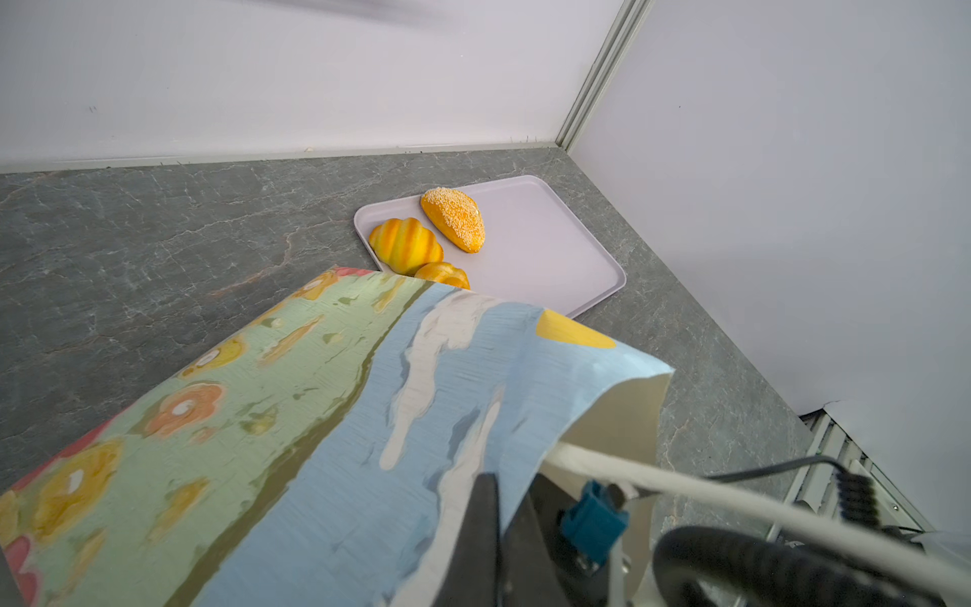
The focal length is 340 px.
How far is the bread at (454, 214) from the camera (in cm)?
47.0
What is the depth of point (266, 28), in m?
0.400
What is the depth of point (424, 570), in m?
0.108
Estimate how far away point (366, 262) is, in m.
0.431
